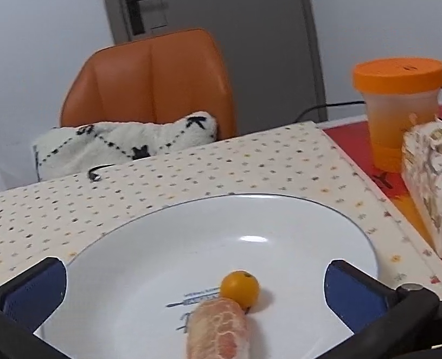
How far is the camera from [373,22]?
119.9cm

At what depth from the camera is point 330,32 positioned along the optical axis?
1570mm

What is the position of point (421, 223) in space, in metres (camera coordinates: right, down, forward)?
(0.166, 0.037, 0.306)

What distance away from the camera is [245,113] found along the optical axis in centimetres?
183.5

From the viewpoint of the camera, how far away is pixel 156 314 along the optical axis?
261mm

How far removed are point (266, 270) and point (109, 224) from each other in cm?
19.5

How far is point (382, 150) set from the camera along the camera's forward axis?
0.400m

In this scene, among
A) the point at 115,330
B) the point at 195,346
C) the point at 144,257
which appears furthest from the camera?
the point at 144,257

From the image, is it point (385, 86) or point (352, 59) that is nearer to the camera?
point (385, 86)

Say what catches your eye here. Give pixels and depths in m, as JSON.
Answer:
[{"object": "tiny round orange fruit", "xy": [239, 287], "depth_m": 0.243}, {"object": "orange lid", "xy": [400, 77], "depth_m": 0.348}]

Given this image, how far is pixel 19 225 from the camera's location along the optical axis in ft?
1.466

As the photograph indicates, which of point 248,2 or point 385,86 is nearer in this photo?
point 385,86

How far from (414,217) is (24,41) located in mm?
1742

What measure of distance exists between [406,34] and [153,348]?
1.109m

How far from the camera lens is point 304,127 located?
1.874 feet

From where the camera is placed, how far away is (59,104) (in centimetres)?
169.8

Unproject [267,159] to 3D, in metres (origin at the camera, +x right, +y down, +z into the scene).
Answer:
(0.057, -0.025, 0.493)

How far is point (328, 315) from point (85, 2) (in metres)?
1.703
